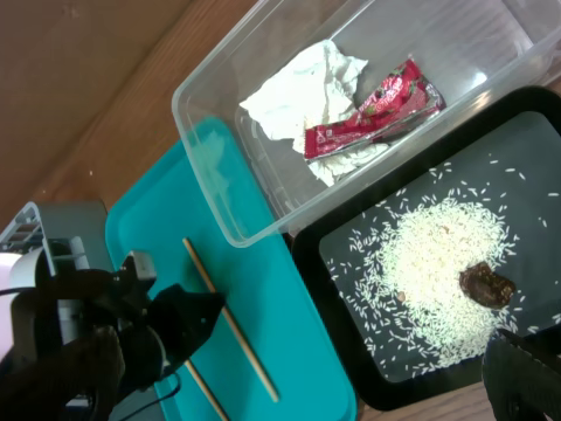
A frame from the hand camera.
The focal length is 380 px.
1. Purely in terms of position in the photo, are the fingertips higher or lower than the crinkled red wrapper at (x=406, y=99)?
Lower
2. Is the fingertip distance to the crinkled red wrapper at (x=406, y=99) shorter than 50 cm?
Yes
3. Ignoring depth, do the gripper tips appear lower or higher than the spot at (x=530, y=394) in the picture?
Higher
